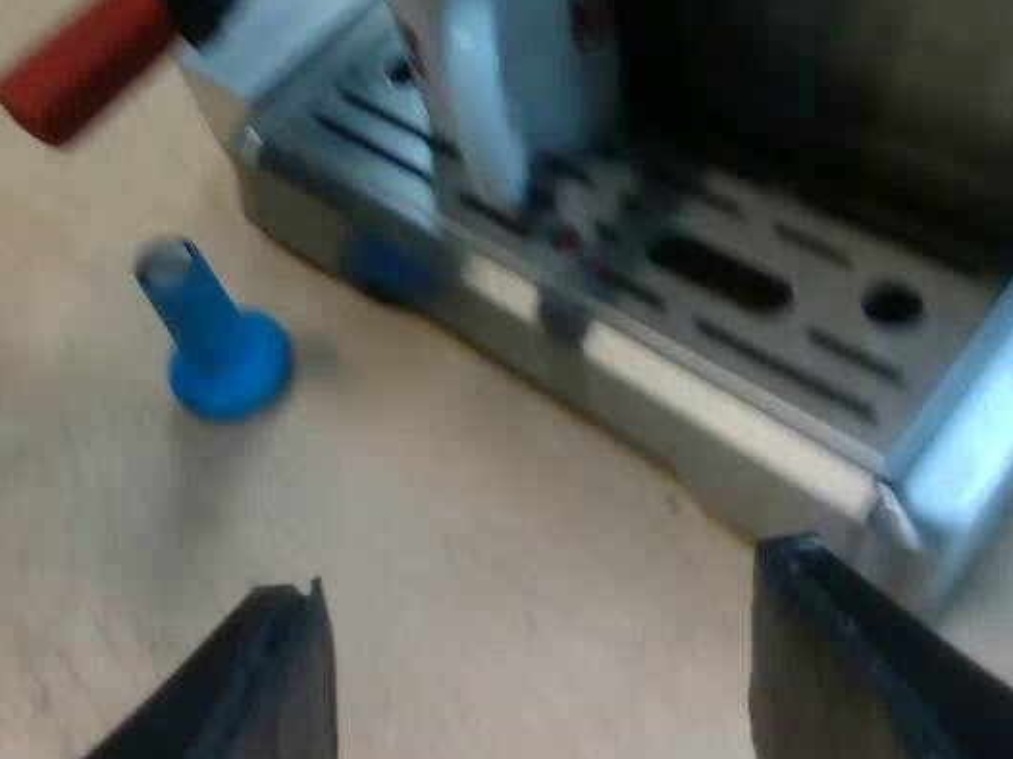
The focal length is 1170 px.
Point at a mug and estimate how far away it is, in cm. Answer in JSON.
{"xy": [501, 2], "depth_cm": 37.8}
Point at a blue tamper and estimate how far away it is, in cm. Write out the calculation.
Pixel: (232, 363)
Edge pixels: (137, 278), (270, 401)
Size in the image = √((270 - 137)² + (401 - 278)²) = 181 px
Actual size ≈ 7.1 cm
Distance = focal length · actual size / size in the image = 1170 · 7.1 / 181 = 45.9 cm
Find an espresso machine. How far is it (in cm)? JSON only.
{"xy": [819, 282], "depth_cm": 38.9}
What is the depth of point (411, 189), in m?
0.45
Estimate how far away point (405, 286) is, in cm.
45.7
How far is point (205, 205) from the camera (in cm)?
54.8
